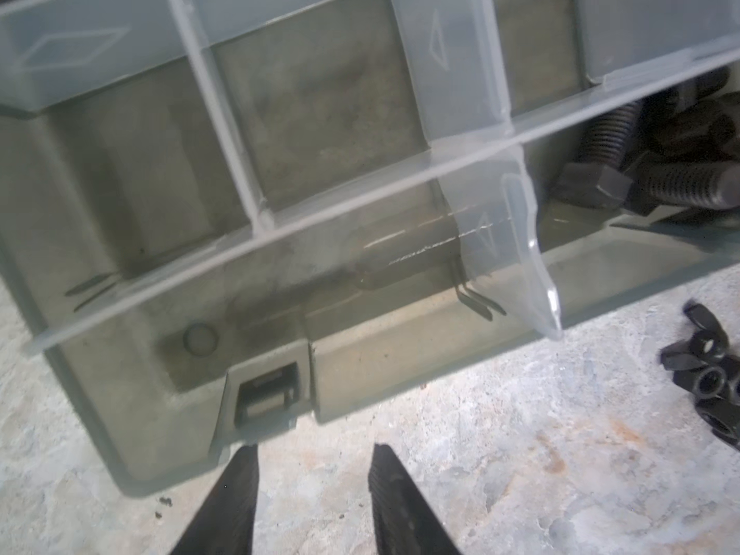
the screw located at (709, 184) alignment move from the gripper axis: 5 in right and 2 in up.
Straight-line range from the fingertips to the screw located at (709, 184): 6 in.
